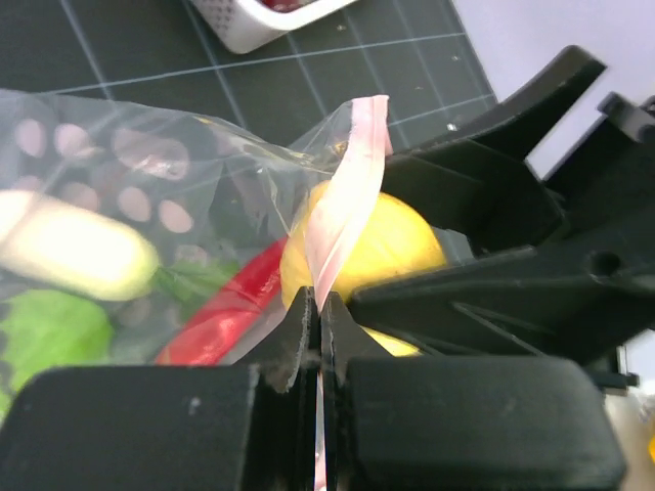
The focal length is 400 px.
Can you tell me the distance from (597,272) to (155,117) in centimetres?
35.4

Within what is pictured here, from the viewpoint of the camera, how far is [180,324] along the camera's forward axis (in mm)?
298

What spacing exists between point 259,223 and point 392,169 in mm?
169

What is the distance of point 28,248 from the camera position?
27.2 centimetres

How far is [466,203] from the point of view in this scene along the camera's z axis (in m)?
0.203

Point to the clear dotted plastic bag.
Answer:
(154, 153)

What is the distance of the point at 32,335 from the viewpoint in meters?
0.269

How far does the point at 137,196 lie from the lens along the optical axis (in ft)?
1.064

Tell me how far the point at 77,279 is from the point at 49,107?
148 mm

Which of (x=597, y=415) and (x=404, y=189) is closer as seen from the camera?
(x=597, y=415)

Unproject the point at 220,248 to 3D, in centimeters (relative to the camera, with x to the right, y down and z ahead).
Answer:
(-8.7, 0.0, 32.3)

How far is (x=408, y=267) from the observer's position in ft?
0.489

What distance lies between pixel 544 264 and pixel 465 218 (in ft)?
0.298

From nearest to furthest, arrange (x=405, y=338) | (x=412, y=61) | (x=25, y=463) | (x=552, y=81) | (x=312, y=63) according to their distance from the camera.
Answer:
(x=25, y=463) < (x=405, y=338) < (x=552, y=81) < (x=312, y=63) < (x=412, y=61)

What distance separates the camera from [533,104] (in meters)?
0.168

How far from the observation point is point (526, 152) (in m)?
0.185

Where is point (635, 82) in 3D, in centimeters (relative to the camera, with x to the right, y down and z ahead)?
(42.0, -22.7, 54.4)

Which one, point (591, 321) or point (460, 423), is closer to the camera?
point (460, 423)
